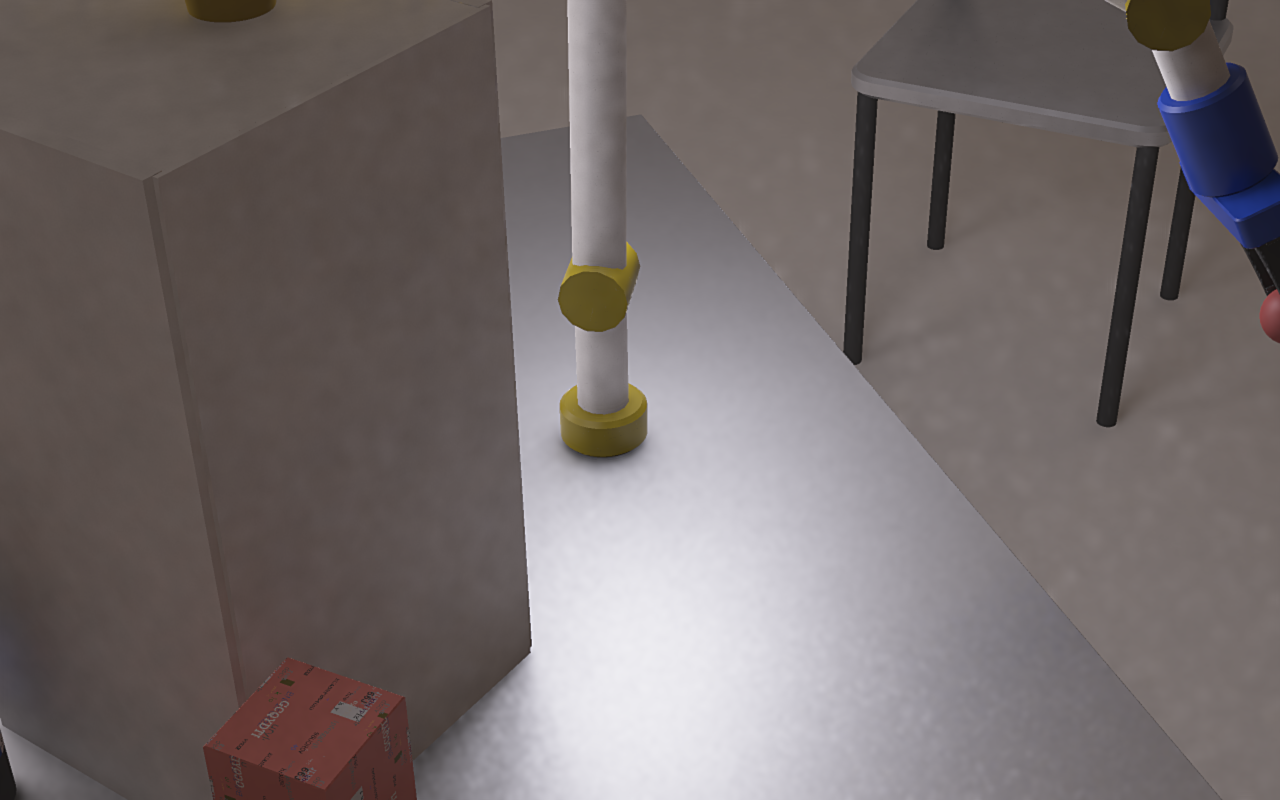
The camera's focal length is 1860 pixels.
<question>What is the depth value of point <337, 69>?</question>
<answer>0.98 meters.</answer>
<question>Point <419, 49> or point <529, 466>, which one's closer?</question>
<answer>Point <419, 49>.</answer>
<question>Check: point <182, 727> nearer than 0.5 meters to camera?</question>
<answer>Nope.</answer>
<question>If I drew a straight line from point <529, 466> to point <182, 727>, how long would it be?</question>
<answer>0.45 meters.</answer>
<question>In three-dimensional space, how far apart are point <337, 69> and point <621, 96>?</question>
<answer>0.41 meters.</answer>
